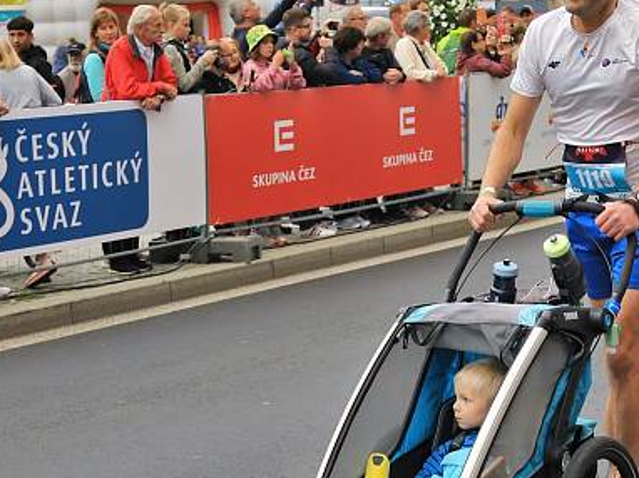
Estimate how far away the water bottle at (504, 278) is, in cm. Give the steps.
Endpoints: (506, 259), (503, 303)
True size ≈ 13.5 cm
Size in pixels = √((506 - 503)² + (303 - 259)²) = 44 px
Focal length ≈ 1600 px
Depth = focal length × true size / size in pixels = 1600 × 13.5 / 44 = 490.9 cm
